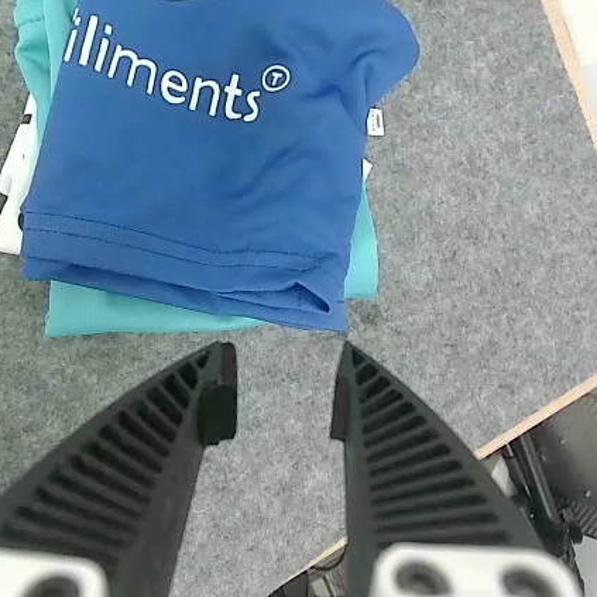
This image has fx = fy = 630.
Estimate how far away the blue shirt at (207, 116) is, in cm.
25.2
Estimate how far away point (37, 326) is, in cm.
29.2
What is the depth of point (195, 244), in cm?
26.2
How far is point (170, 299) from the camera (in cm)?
26.0
